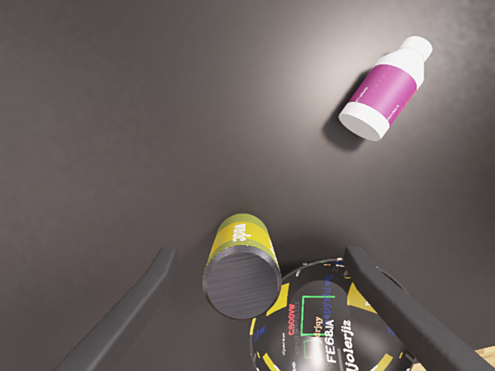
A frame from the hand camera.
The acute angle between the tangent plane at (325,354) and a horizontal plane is 37 deg.
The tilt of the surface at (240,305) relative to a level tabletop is 0 deg.
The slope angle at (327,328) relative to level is 0 deg.
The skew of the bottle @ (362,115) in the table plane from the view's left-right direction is 55 deg.
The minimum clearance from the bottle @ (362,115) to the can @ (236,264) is 0.154 meters.
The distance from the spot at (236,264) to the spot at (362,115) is 0.196 meters.
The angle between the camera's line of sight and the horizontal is 83 deg.
